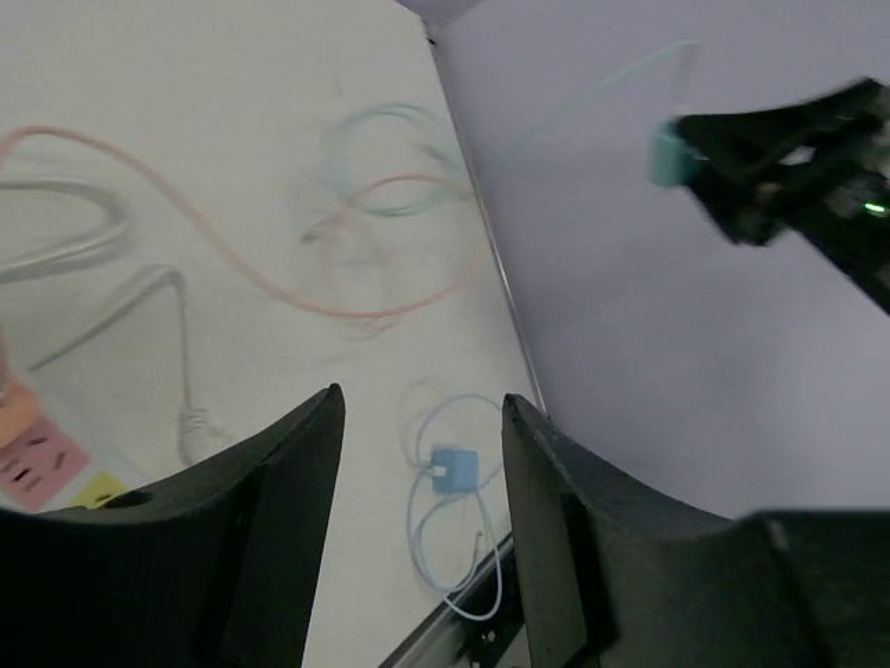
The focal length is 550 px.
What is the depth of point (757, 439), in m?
0.711
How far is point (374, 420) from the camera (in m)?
0.497
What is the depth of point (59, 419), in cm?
26.5
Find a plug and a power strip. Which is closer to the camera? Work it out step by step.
Plug: at (455, 465), depth ~ 53.8 cm
Power strip: at (57, 466), depth ~ 25.9 cm
Comparison: 25.9 < 53.8
Closer to the camera: power strip
